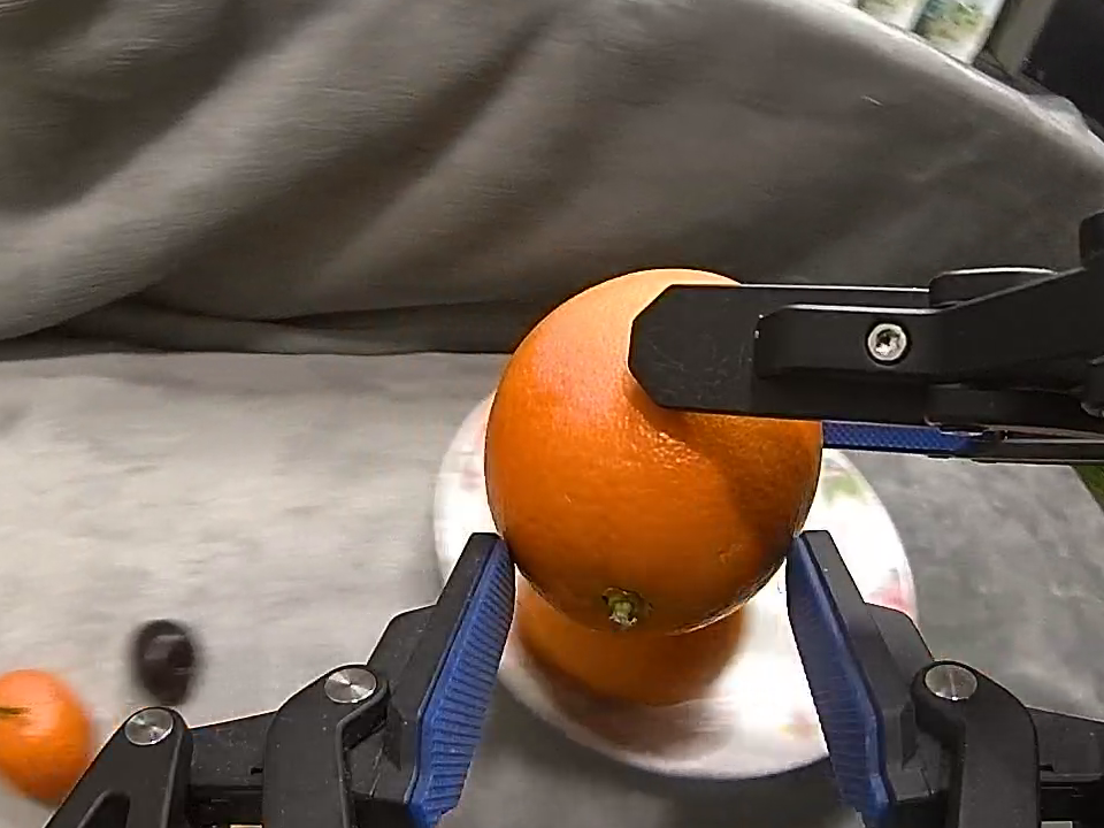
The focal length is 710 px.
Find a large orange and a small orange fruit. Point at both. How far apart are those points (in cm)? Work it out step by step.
Large orange: at (642, 518), depth ≈ 10.6 cm
Small orange fruit: at (629, 668), depth ≈ 17.8 cm
Gap across the image ≈ 5.8 cm
Depth gap = 17.8 - 10.6 = 7.2 cm
Total distance = √(gap across the image² + depth gap²) = √(5.8² + 7.2²) = 9.2 cm
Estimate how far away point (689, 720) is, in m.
0.199
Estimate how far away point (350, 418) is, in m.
0.260
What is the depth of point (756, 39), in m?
0.269
